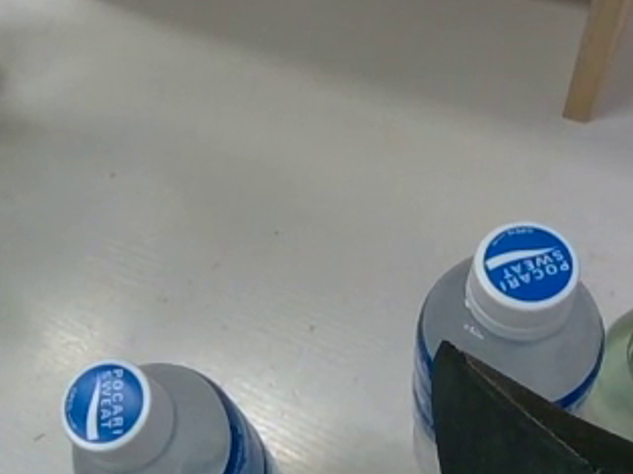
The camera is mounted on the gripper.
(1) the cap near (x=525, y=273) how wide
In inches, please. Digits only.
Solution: 1.2
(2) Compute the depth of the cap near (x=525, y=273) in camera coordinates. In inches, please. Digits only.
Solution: 8.9
